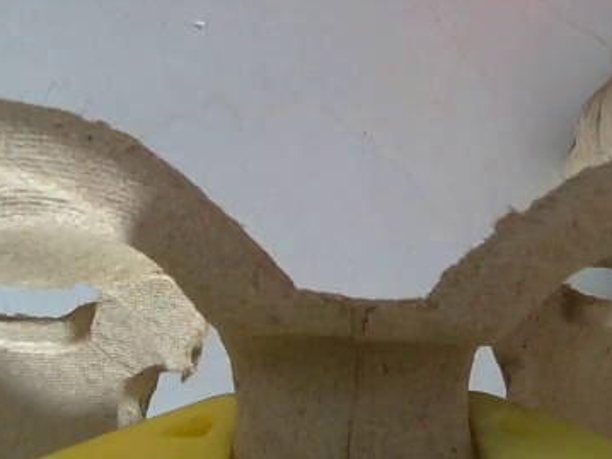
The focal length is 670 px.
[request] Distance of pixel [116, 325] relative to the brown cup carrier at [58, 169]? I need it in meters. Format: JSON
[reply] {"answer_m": 0.038}
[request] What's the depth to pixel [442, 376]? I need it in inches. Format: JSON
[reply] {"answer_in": 2.7}
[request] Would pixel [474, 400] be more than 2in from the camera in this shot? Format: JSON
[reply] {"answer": true}
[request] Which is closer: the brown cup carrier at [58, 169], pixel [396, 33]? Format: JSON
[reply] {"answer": "brown cup carrier at [58, 169]"}
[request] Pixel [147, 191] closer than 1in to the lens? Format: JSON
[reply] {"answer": false}
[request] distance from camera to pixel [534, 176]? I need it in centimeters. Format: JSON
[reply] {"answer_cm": 36.5}
